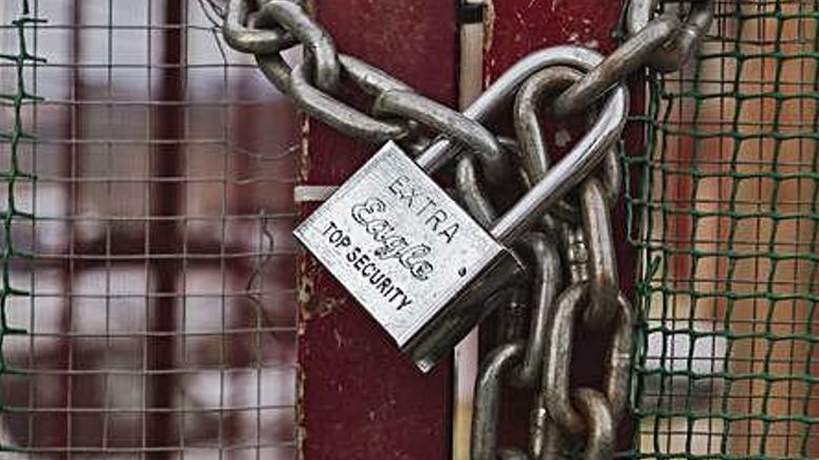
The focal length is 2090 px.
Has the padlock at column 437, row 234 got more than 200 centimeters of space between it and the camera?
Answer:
Nope.
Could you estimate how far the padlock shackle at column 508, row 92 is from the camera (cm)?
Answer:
69.0 centimeters.
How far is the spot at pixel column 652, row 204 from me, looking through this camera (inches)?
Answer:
28.0 inches.
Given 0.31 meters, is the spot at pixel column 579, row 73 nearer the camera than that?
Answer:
Nope.
